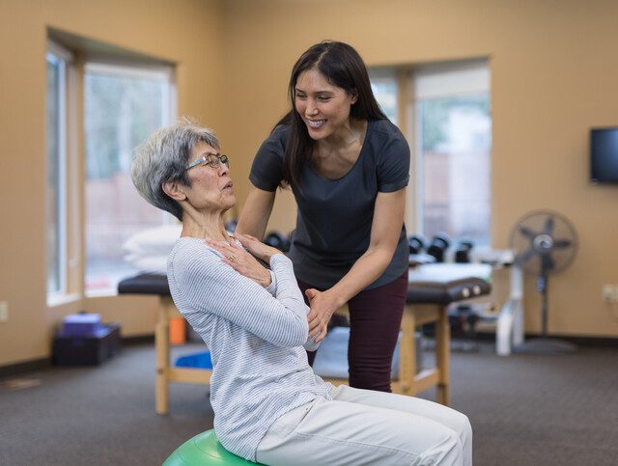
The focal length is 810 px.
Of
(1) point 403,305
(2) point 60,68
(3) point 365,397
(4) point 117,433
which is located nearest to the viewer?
(3) point 365,397

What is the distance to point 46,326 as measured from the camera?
477 centimetres

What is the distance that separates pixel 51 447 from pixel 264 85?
3.81m

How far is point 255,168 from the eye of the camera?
2.01m

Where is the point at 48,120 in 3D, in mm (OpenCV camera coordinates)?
(-1656, -719, 5156)

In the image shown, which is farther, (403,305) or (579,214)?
(579,214)

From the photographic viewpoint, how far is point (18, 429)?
3293 millimetres

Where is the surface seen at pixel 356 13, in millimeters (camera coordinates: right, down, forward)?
(353, -1626, 5984)

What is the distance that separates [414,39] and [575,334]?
235 cm

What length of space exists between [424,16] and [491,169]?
1192 mm

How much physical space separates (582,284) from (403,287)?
380cm

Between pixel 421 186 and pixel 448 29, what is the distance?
1.22 m

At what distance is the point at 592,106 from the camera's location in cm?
541

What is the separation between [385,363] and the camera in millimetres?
1958

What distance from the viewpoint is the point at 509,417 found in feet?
11.3

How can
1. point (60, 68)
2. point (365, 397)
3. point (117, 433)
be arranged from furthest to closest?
1. point (60, 68)
2. point (117, 433)
3. point (365, 397)

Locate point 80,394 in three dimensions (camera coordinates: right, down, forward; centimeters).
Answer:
(-113, 80, 399)

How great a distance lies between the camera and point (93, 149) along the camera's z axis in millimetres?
5547

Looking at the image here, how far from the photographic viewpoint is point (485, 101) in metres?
5.95

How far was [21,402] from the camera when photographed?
12.5ft

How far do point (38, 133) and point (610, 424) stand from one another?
3413mm

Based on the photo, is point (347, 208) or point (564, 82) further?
point (564, 82)

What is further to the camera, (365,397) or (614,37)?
(614,37)
